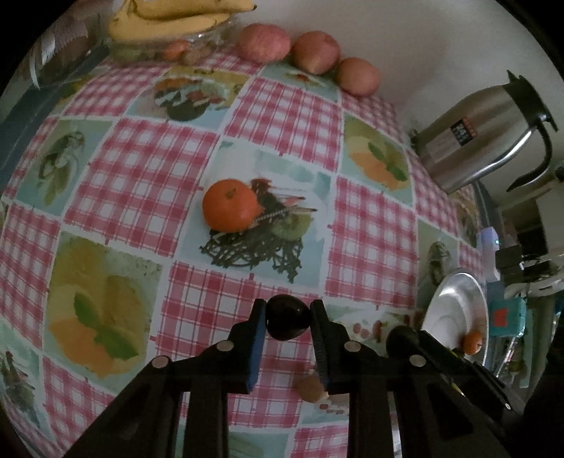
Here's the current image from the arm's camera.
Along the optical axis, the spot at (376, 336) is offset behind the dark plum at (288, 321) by 2.7 inches.
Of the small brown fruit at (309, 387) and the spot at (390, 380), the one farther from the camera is the small brown fruit at (309, 387).
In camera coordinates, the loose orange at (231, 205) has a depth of 5.4 inches.
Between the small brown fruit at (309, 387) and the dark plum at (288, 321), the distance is 2.7 inches.
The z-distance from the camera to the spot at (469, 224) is 12.0 inches.
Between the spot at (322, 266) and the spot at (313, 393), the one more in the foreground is the spot at (313, 393).
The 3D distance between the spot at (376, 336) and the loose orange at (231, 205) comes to 6.9 inches.
